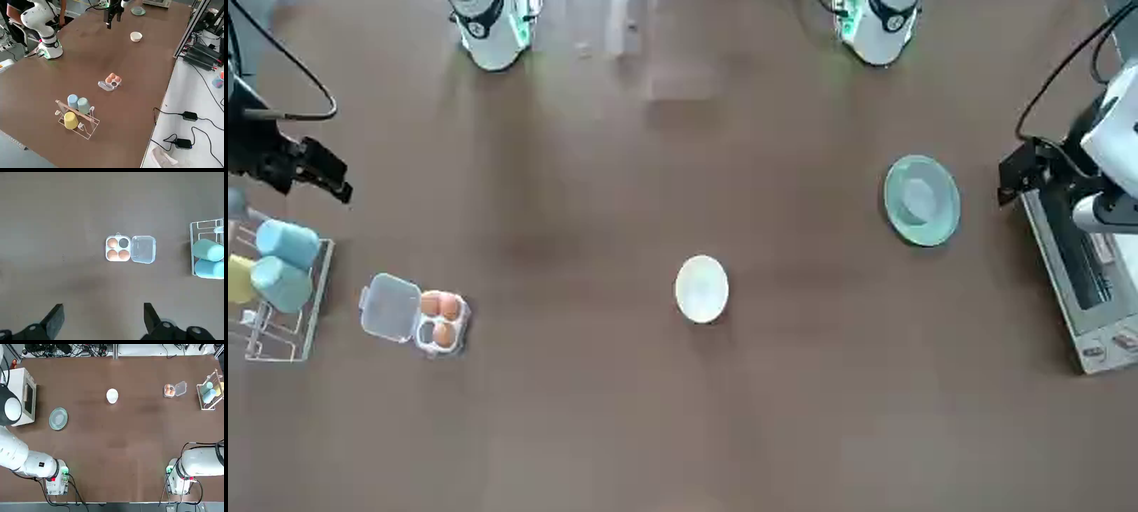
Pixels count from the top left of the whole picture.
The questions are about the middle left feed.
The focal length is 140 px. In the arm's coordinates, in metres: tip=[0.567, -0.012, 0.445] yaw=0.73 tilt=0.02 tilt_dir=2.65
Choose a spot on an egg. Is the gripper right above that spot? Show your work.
Egg: at (112, 242)
Spot straight below the gripper: (111, 261)
Error right in the image ~ 0.004 m
Error up in the image ~ 0.072 m
Image right, in the arm's axes = (cos(yaw), sin(yaw)) = (cos(0.73), sin(0.73)) = (0.745, 0.667)
Image up, in the arm's axes = (-sin(yaw), cos(yaw)) = (-0.667, 0.745)
Move = error right * image right + error up * image up = 0.004 * (0.745, 0.667) + 0.072 * (-0.667, 0.745) = (-0.045, 0.056) m
Goal = tip + move = (0.567, -0.012) + (-0.045, 0.056) = (0.522, 0.044) m
Distance to move = sqrt((-0.045)**2 + 0.056**2) = 0.072 m
Lined up (within 0.02 m)? 0.072 >= 0.02, so no
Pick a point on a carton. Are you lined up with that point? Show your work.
Carton: at (130, 249)
Spot straight below the gripper: (111, 261)
Error right in the image ~ 0.077 m
Error up in the image ~ 0.045 m
Image right, in the arm's axes = (cos(yaw), sin(yaw)) = (cos(0.73), sin(0.73)) = (0.745, 0.667)
Image up, in the arm's axes = (-sin(yaw), cos(yaw)) = (-0.667, 0.745)
Move = error right * image right + error up * image up = 0.077 * (0.745, 0.667) + 0.045 * (-0.667, 0.745) = (0.027, 0.085) m
Goal = tip + move = (0.567, -0.012) + (0.027, 0.085) = (0.594, 0.073) m
Distance to move = sqrt(0.027**2 + 0.085**2) = 0.089 m
Lined up (within 0.02 m)? 0.089 >= 0.02, so no
